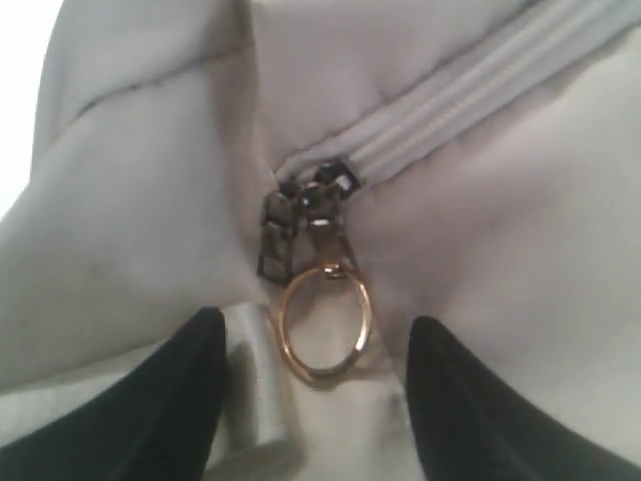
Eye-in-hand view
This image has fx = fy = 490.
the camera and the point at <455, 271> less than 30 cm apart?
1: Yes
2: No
1
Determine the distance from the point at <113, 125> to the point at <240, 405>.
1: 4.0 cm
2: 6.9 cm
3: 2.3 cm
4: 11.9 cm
2
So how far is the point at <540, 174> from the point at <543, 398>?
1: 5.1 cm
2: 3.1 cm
1
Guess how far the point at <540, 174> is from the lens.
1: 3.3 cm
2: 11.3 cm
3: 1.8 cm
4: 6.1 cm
2
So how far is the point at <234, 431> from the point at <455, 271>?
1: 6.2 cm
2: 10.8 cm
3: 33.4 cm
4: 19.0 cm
1
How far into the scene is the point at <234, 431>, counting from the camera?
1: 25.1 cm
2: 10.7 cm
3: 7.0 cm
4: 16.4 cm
2
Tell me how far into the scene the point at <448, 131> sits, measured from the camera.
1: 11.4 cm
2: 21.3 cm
1
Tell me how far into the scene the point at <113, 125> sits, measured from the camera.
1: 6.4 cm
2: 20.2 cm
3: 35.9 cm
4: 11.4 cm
4
